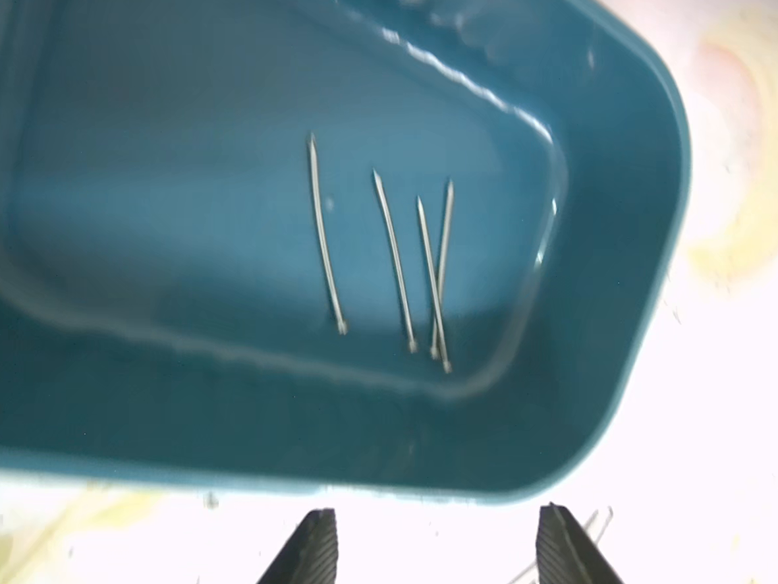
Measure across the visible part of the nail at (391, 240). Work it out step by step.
Physical size ~ 7.7 cm
Endpoints: (378, 173), (414, 353)
Size in the image = sqrt((414 - 378)**2 + (353 - 173)**2) = 184 px
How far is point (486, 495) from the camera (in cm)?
16.0
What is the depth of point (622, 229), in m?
0.19
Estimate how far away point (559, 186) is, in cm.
21.8
